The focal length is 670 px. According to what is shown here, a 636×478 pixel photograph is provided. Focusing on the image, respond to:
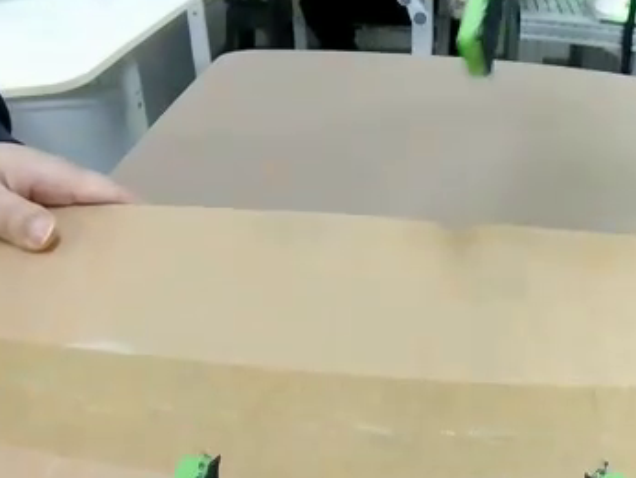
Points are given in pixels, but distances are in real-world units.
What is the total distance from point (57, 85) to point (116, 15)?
1.029 feet

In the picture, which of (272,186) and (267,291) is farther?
(272,186)

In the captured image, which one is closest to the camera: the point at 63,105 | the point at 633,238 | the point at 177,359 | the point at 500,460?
the point at 500,460

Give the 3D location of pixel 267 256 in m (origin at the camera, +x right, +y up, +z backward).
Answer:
(-0.021, -0.007, -0.282)

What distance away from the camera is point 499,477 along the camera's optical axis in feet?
0.594

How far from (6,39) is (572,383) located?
1.135 metres

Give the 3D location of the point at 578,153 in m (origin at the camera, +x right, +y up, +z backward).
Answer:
(0.229, 0.080, -0.560)

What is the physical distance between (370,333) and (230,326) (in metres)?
0.052

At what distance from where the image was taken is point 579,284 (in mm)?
254

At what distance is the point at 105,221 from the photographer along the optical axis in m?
0.316

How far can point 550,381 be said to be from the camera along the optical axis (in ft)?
0.693

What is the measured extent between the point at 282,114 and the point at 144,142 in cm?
13.6

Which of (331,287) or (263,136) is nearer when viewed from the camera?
(331,287)

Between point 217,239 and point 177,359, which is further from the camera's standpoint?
point 217,239

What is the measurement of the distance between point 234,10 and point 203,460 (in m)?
2.707

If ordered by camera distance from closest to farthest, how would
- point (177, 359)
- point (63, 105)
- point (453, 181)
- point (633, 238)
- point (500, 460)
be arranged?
point (500, 460)
point (177, 359)
point (633, 238)
point (453, 181)
point (63, 105)

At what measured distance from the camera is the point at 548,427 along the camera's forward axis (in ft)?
0.639

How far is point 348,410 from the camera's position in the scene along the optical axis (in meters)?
0.209

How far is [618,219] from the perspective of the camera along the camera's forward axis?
0.473 meters

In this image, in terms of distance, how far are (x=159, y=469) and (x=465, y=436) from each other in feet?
0.315

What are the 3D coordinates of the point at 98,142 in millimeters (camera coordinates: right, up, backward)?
(-393, 178, -1149)

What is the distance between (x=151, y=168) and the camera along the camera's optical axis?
1.895 feet

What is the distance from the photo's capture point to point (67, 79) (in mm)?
831
